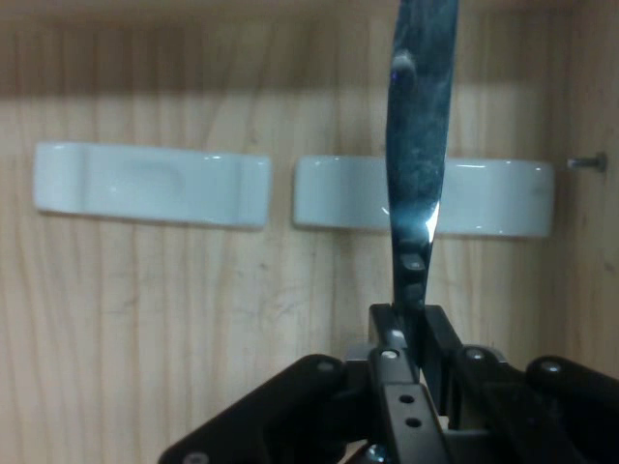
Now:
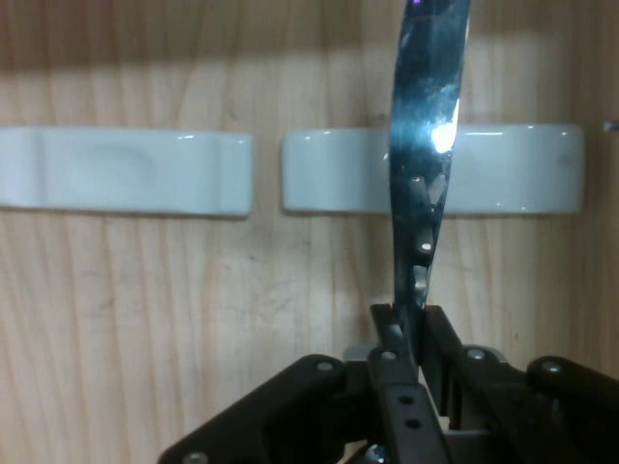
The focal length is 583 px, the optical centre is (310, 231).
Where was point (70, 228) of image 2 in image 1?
[103, 233]
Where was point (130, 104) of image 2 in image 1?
[165, 128]
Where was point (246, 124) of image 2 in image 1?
[265, 149]
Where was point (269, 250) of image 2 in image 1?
[278, 260]
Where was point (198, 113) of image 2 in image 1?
[224, 138]
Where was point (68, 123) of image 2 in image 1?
[109, 141]
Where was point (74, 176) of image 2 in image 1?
[112, 187]
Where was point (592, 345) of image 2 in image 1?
[560, 357]
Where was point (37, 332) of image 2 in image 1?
[65, 325]
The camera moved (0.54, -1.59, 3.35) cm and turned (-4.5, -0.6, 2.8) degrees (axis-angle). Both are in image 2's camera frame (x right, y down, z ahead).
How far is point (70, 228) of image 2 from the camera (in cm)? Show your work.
Same point in image 1: (103, 233)
Lens distortion: small
Without the rotation = (103, 233) rotated by (4.5, 0.6, -2.8) degrees = (109, 197)
Shift in x = 109 − 70 = 39 px
Pixels from centre = 109 − 310 = -201 px
Depth = (focal length × move right − pixels from centre × move ahead) ÷ shift = (583 × 0.54 − (-201) × 3.35) ÷ 39 = (314.82 − (-673.35)) ÷ 39 = 988.17 ÷ 39 = 25.3 cm
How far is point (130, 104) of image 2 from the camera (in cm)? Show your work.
Same point in image 1: (165, 128)
Lens distortion: small
Without the rotation = (165, 128) rotated by (4.5, 0.6, -2.8) degrees = (163, 88)
Shift in x = 163 − 130 = 33 px
Pixels from centre = 163 − 310 = -147 px
Depth = (focal length × move right − pixels from centre × move ahead) ÷ shift = (583 × 0.54 − (-147) × 3.35) ÷ 33 = (314.82 − (-492.45)) ÷ 33 = 807.27 ÷ 33 = 24.5 cm
